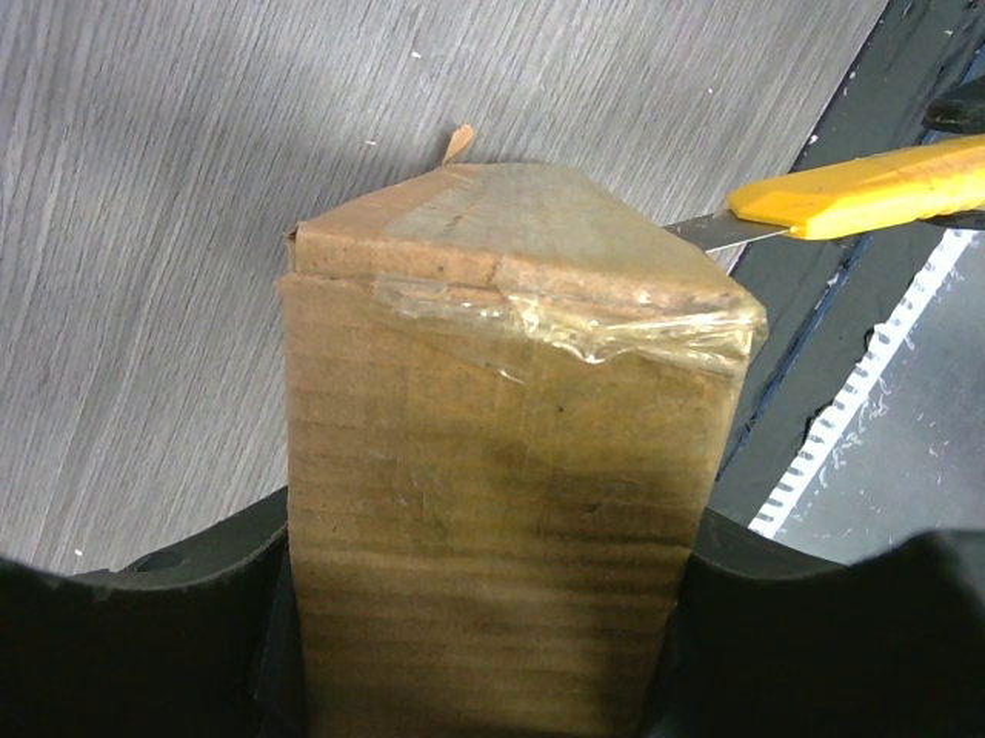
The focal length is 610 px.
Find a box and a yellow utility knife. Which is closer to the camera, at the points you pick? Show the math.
Box: at (517, 360), depth ~ 6.8 cm
Yellow utility knife: at (918, 183), depth ~ 10.9 cm
Compare the depths: 6.8 < 10.9
Answer: box
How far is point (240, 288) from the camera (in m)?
0.23
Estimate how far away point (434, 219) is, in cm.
8.0
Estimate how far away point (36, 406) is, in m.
0.22
